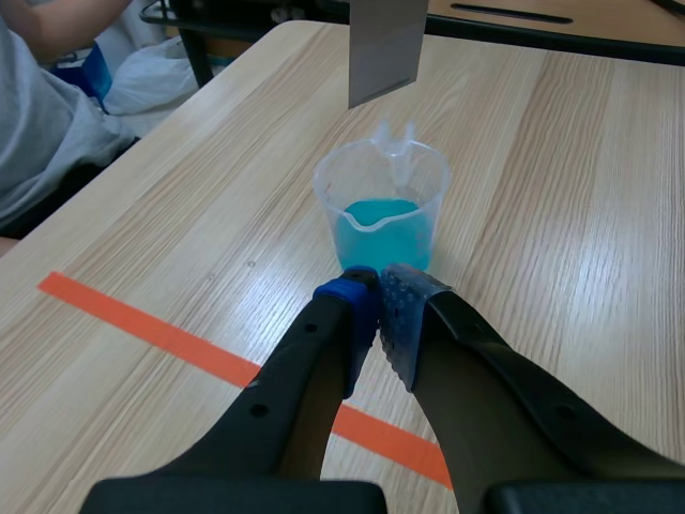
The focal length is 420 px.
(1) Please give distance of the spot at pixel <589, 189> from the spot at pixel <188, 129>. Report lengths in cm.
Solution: 43.6 cm
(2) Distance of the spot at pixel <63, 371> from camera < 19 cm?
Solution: No
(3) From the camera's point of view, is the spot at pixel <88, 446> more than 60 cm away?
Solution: No
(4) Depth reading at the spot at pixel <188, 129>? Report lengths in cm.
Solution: 49.8 cm
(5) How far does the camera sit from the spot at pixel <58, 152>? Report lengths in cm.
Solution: 63.3 cm
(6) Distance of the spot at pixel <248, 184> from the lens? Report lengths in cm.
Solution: 42.7 cm
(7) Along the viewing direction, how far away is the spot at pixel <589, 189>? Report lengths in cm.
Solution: 38.5 cm
